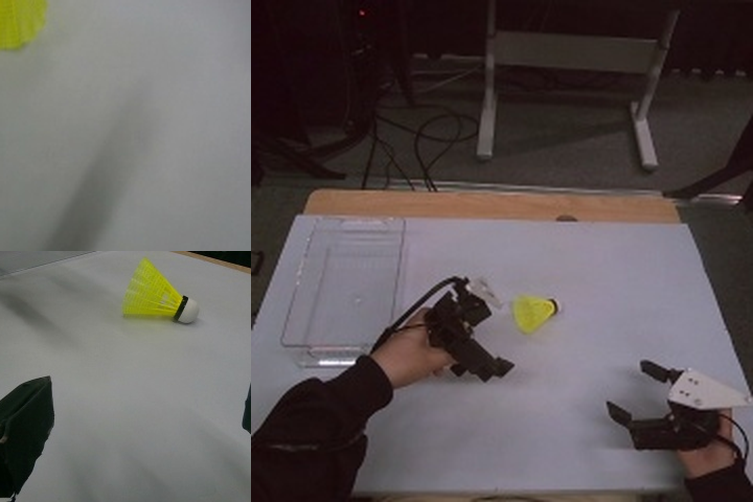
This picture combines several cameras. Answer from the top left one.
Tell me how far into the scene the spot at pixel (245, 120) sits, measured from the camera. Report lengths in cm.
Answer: 21.7
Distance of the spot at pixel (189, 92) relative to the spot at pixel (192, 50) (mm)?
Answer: 30
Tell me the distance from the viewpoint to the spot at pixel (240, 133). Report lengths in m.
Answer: 0.213
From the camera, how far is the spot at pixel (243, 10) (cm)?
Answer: 24.0
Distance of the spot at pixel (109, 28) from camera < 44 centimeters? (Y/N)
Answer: Y
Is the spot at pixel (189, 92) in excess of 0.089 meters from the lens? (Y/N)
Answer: Y
